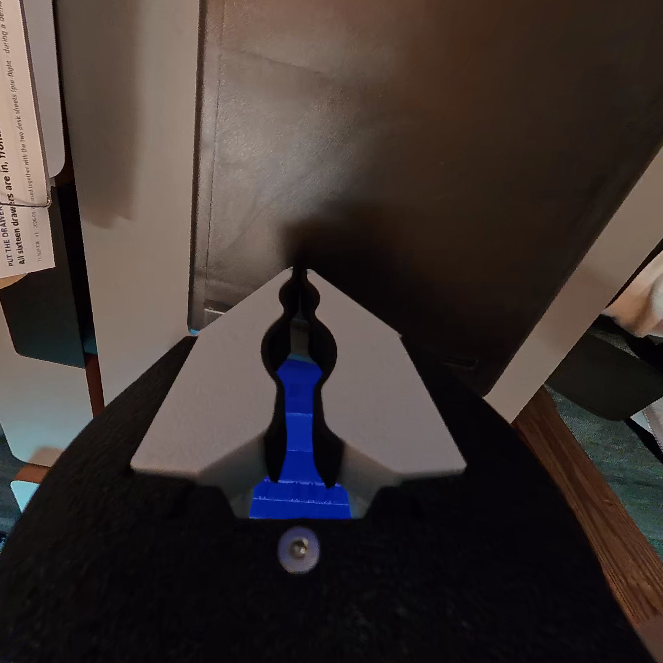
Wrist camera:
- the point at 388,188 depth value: 13 cm
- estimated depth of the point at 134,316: 42 cm
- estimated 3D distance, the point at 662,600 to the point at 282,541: 99 cm
